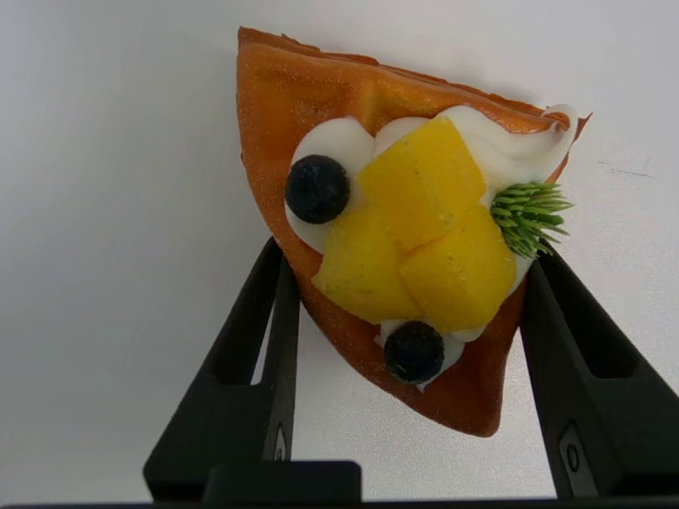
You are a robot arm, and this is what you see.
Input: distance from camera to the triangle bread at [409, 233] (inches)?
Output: About 3 in from the camera.
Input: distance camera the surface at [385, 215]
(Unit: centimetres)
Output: Somewhere near 9 cm.
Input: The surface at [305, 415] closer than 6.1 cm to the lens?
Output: no
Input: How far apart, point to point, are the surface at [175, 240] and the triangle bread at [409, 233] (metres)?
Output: Estimated: 0.08 m.
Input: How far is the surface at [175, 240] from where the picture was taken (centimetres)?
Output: I'd say 14 cm.
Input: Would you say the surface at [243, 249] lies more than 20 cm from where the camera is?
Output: no
